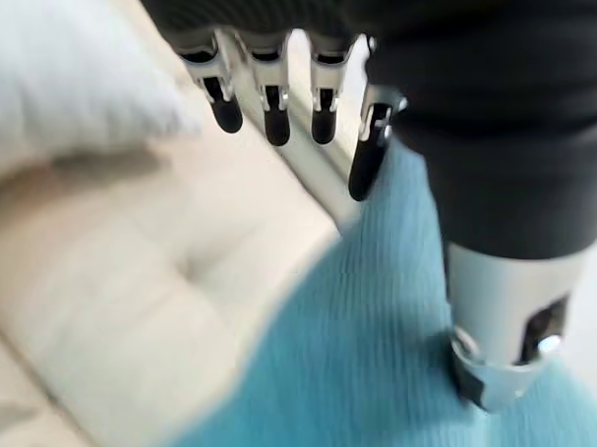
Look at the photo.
### Is the point at x=526, y=105 or the point at x=438, y=350 the nearer one?
the point at x=526, y=105

### Find the distance between the point at x=447, y=340 and the point at x=300, y=25.
8 cm

### Measure how far the point at x=396, y=232 and the point at x=456, y=94 are from each other.
5 cm

### Work out how far the point at x=454, y=442 is from the camera's viewpoint.
7 cm

### How far does the point at x=300, y=25 lie from the point of view of this shot?
7 cm

### Say how far the point at x=526, y=105 is from the point at x=454, y=442.
7 cm

### Along the viewing direction, how far away is the point at x=447, y=340?
8 cm

